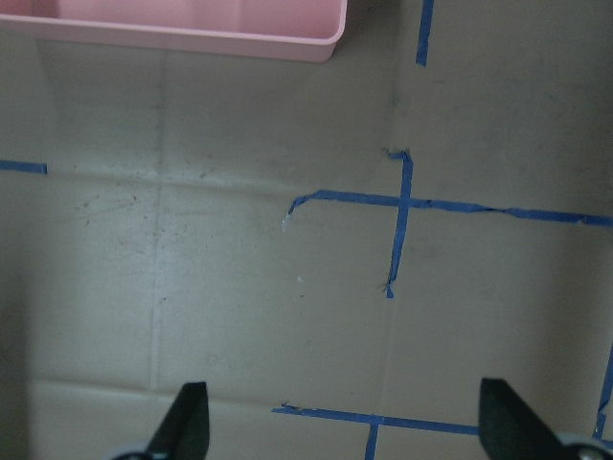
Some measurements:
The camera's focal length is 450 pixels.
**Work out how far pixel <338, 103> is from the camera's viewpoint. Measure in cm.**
about 44 cm

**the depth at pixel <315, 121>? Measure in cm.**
about 45 cm

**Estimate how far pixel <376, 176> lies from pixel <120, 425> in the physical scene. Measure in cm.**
about 40 cm

